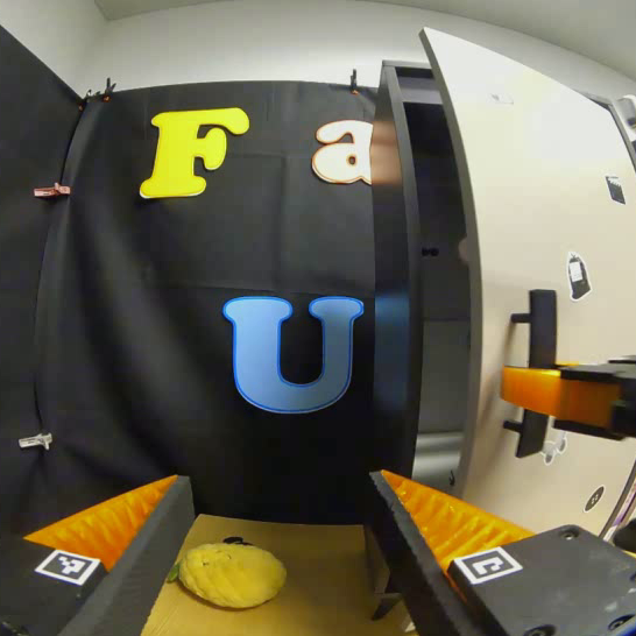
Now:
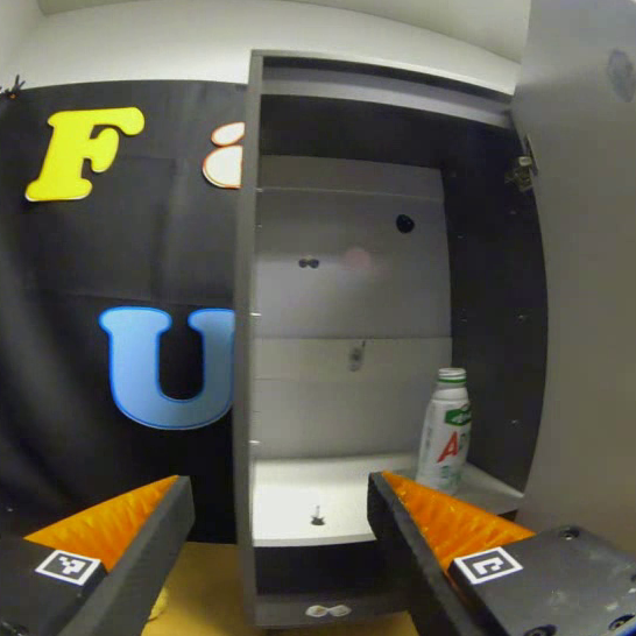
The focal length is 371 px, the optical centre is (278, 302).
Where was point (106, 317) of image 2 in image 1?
[229, 307]
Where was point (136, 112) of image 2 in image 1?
[240, 112]
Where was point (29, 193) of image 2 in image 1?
[143, 191]
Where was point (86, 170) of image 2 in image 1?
[199, 168]
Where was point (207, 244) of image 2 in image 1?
[323, 235]
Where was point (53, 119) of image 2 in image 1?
[156, 119]
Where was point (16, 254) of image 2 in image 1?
[133, 249]
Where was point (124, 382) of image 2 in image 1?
[245, 369]
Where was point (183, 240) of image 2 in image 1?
[301, 234]
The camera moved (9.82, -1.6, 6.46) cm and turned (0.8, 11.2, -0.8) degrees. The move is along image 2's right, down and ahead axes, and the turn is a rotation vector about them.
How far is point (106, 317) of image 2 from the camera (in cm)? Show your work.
In image 1: (229, 307)
Lens distortion: too large to triangulate
Depth ~ 74.1 cm
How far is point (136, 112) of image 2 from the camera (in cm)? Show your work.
In image 1: (240, 112)
Lens distortion: too large to triangulate
Depth ~ 83.0 cm
